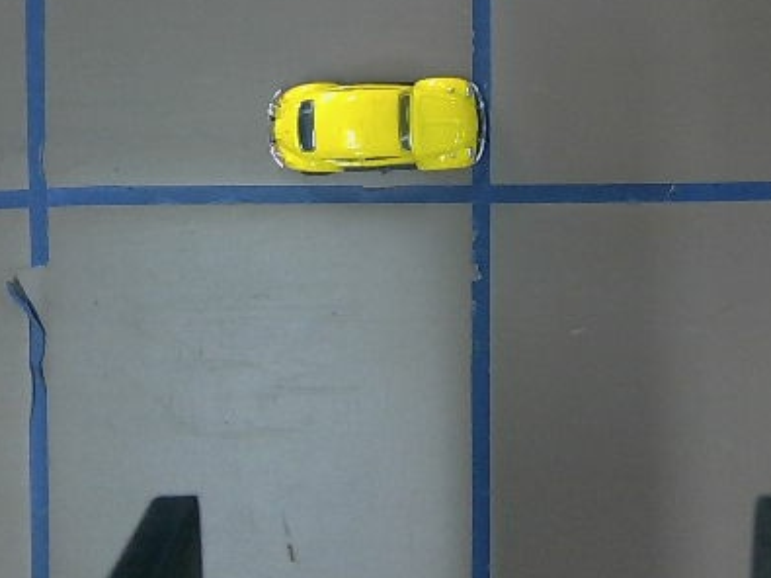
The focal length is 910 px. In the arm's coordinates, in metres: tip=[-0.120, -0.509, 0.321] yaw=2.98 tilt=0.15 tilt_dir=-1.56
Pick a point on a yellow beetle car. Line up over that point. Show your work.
Yellow beetle car: at (326, 125)
Where the gripper would land: (445, 320)
Gap right in the picture ≈ -0.057 m
Gap up in the picture ≈ 0.101 m
Picture right, in the arm's axes = (cos(yaw), sin(yaw)) = (cos(2.98), sin(2.98)) = (-0.987, 0.161)
Picture up, in the arm's axes = (-sin(yaw), cos(yaw)) = (-0.161, -0.987)
Move = gap right × picture right + gap up × picture up = -0.057 × (-0.987, 0.161) + 0.101 × (-0.161, -0.987) = (0.040, -0.109) m
New position = tip + move = (-0.120, -0.509) + (0.040, -0.109) = (-0.080, -0.618) m
Length of the move = √(0.040² + (-0.109)²) = 0.116 m
Lined up before the move (within 0.02 m)? 0.116 ≥ 0.02, so no
